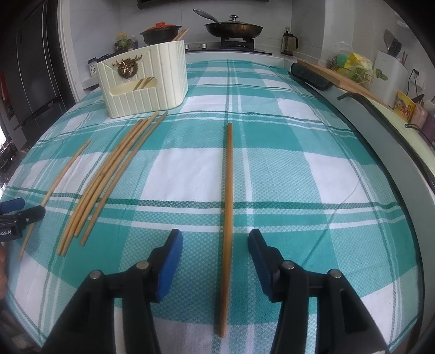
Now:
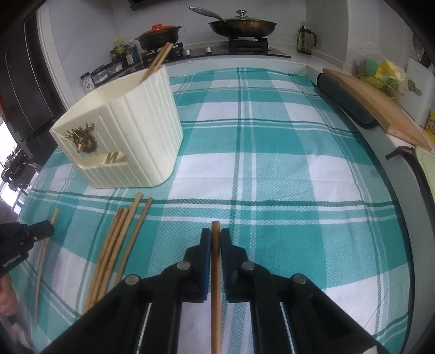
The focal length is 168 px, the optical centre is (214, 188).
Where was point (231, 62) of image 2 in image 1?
[222, 55]
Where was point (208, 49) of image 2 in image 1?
[204, 46]
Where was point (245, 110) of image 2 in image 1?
[233, 80]
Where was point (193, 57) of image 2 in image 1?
[190, 51]
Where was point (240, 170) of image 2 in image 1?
[230, 101]
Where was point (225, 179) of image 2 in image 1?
[220, 104]
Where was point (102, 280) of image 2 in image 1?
[117, 159]
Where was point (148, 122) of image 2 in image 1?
[176, 62]
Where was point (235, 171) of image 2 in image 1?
[227, 102]
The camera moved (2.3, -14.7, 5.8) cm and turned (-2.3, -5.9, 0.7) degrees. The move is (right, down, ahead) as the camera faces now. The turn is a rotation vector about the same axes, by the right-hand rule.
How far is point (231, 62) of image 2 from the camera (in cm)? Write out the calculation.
Match in image 1: (222, 55)
Lens distortion: too large to triangulate
Estimated depth: about 44.4 cm
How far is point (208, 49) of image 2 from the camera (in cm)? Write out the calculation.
Match in image 1: (204, 46)
Lens distortion: too large to triangulate
Estimated depth: about 50.5 cm
